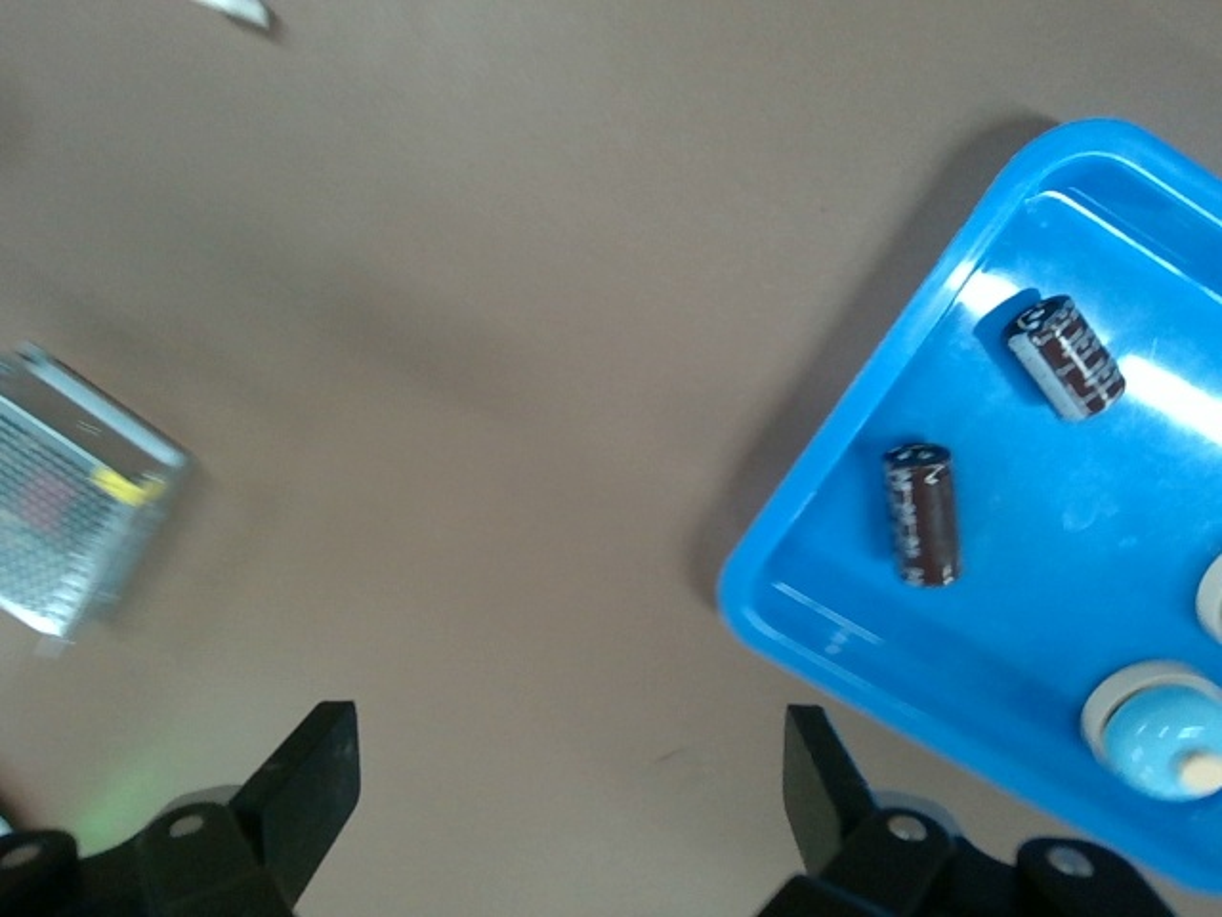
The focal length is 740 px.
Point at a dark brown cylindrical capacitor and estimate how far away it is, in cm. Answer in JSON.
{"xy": [923, 516], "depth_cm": 32.4}
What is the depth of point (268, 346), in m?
0.36
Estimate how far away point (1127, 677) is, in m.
0.37
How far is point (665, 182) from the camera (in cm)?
32.2
